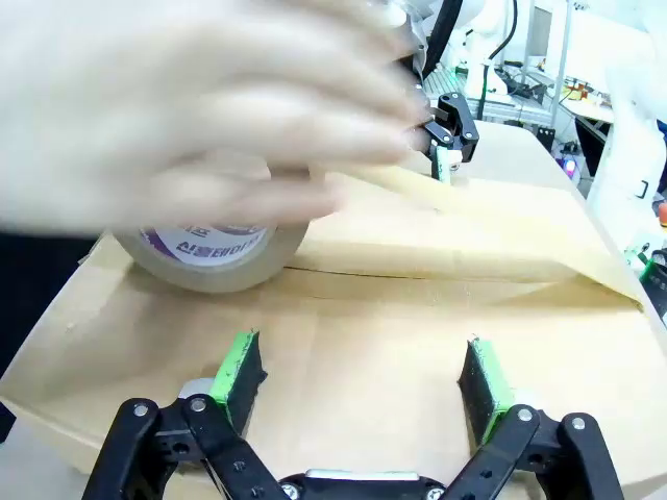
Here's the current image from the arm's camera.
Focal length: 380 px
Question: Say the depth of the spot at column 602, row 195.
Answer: 0.532 m.

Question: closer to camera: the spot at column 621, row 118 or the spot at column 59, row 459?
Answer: The spot at column 59, row 459.

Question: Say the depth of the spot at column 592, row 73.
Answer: 1.433 m.

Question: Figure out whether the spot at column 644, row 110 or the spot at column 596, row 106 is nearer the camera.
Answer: The spot at column 644, row 110.

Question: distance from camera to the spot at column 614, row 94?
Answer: 0.469 m.

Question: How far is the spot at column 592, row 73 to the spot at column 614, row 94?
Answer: 1.432 m.

